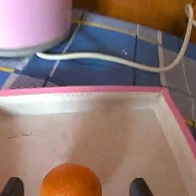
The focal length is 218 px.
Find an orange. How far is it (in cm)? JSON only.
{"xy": [70, 192], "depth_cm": 12.1}
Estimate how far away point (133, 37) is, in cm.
31.0
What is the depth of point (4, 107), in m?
0.183
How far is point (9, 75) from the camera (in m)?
0.229
